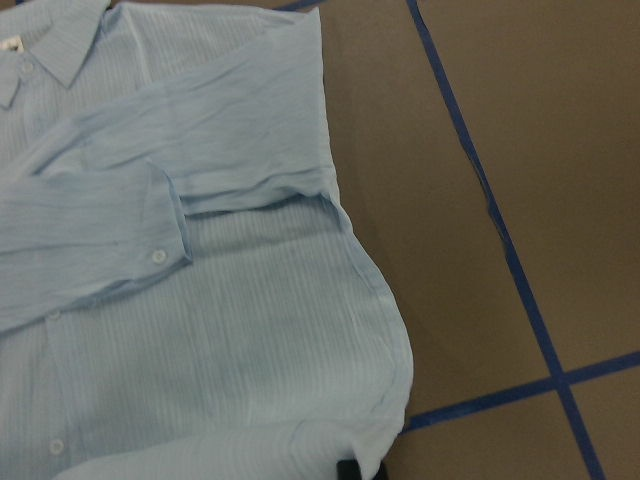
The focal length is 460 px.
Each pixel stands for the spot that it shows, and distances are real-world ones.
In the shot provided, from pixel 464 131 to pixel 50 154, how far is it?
0.387 metres

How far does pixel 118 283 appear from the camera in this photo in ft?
1.332

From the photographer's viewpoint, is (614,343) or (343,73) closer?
(614,343)

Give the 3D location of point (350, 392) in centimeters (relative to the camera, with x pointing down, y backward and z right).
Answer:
(12.2, -36.5, 2.3)

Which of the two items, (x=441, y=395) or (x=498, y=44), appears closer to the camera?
(x=441, y=395)

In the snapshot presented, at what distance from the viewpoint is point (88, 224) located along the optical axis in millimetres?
422

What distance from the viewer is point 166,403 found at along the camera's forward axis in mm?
376

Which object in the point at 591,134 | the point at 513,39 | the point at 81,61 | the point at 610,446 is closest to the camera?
the point at 610,446

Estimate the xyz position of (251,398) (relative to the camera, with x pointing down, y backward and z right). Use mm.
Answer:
(129, -372, -56)

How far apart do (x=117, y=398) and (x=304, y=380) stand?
15.5 cm

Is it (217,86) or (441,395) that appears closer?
(441,395)

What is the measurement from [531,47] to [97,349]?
1.538 ft

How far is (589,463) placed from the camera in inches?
13.21

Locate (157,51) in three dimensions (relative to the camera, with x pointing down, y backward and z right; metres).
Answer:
(-0.187, -0.462, -0.164)

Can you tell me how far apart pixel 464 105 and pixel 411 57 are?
6.9 cm

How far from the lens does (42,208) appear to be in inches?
16.91

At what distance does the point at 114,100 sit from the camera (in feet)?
1.482

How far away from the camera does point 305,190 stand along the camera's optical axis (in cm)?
41.0

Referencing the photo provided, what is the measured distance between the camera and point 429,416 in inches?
13.98

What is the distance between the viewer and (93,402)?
38.2 cm

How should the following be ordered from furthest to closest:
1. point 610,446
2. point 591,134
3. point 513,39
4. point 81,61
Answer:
point 81,61 > point 513,39 > point 591,134 > point 610,446

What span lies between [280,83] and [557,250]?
0.935ft

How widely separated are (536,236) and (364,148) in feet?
0.535
